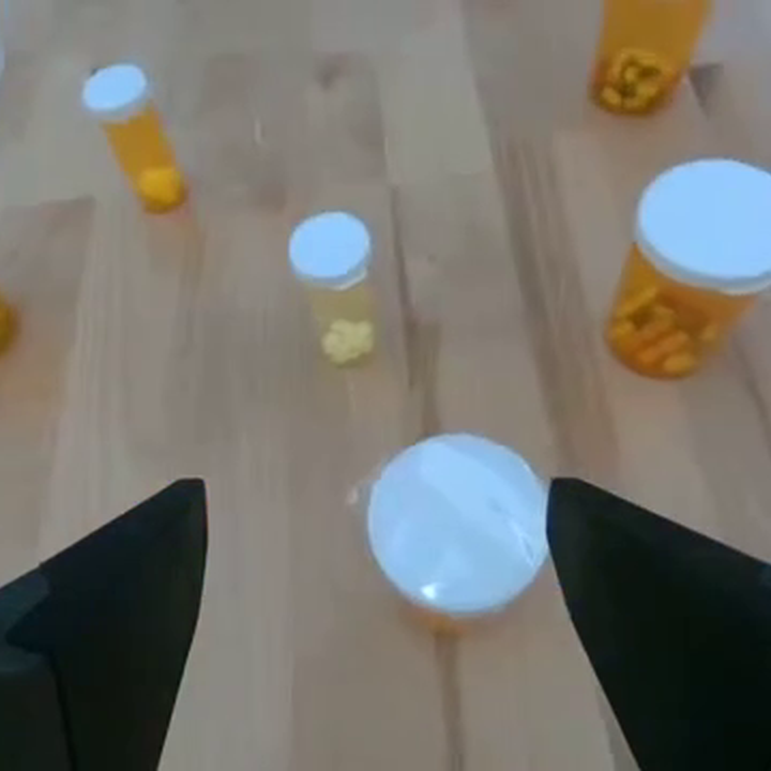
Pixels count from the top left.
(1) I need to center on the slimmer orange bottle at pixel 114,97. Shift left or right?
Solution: left
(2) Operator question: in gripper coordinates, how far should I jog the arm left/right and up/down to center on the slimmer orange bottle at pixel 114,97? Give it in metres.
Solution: left 0.091m, up 0.072m
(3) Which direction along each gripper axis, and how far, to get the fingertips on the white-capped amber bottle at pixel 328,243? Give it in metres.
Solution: left 0.007m, up 0.025m, forward 0.127m
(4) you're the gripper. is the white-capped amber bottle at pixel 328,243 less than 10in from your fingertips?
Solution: yes
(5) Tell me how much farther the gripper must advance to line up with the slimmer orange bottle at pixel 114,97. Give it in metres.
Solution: ~0.196m
